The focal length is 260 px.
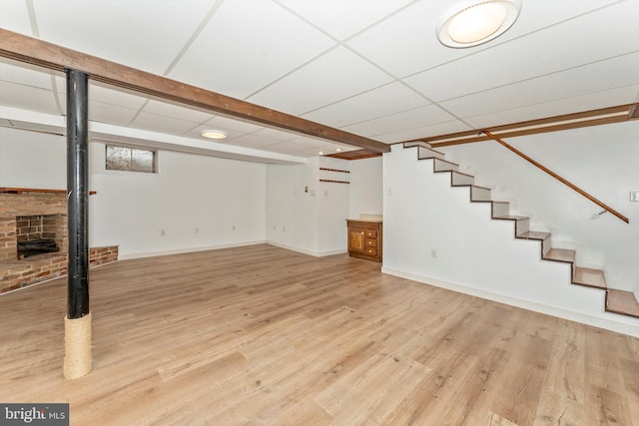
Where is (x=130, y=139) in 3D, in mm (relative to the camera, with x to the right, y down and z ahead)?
(-2857, -1116, 3893)

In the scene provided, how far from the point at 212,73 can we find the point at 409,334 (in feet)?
9.66

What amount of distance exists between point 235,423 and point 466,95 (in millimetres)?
3152

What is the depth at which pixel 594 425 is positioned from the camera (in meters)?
1.52

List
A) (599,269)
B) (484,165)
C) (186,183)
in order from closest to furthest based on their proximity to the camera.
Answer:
(599,269), (484,165), (186,183)

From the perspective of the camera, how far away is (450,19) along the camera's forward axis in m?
1.41

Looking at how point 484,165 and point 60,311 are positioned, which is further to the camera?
point 484,165

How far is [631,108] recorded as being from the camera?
2.73 metres

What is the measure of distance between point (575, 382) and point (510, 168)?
3.03 meters

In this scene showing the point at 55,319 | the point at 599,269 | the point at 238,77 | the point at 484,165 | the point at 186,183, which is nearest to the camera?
the point at 238,77

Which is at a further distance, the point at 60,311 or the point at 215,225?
the point at 215,225

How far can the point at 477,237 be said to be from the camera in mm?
3633

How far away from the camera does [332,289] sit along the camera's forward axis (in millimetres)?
3746

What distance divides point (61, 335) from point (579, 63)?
4838mm

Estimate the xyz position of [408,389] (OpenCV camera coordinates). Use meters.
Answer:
(0.62, 1.23, 1.79)

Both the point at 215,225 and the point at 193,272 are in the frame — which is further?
the point at 215,225

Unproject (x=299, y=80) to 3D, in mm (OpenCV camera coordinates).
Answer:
(-173, -1121, 2176)

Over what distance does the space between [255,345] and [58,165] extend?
4916mm

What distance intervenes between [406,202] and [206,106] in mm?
3339

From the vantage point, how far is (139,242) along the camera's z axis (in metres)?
5.45

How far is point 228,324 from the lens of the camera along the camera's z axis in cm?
268

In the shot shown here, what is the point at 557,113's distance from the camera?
288cm

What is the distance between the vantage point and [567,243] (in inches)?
137
